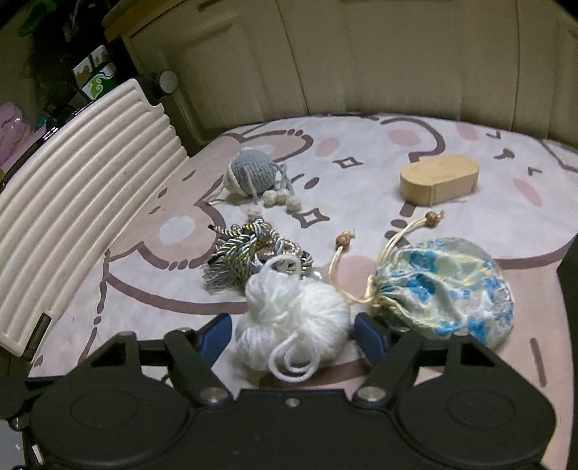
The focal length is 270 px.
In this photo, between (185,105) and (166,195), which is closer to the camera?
(166,195)

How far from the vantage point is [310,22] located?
0.29m

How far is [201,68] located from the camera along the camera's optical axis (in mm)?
401

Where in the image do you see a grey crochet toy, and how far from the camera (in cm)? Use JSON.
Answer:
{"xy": [253, 175], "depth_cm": 26.5}

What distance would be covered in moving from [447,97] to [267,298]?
15.15 inches

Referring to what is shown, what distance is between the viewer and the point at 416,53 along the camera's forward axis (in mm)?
269

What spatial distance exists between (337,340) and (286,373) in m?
0.03

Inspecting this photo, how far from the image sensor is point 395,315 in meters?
0.14

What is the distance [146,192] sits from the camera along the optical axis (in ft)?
1.31

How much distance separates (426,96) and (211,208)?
341 mm

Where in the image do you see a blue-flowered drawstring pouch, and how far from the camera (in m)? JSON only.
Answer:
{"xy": [444, 286], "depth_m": 0.132}

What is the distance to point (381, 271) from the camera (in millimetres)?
156

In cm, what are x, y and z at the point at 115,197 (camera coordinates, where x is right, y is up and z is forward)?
(-28.1, 8.3, 34.9)

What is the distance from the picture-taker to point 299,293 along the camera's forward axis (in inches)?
4.85

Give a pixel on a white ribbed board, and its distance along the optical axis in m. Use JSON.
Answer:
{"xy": [83, 203], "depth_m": 0.299}

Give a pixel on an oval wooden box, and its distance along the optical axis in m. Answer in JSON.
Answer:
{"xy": [439, 179], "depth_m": 0.211}

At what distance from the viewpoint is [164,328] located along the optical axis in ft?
0.66

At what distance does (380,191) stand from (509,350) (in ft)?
0.60

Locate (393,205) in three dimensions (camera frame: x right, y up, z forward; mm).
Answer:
(90, 41, 232)

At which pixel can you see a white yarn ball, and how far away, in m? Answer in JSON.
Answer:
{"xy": [289, 318], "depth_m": 0.117}

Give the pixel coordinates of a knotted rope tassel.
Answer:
(246,253)

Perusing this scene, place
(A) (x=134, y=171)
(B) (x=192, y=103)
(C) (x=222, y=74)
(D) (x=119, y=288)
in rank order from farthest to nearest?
(B) (x=192, y=103), (C) (x=222, y=74), (A) (x=134, y=171), (D) (x=119, y=288)

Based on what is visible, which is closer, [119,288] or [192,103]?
[119,288]
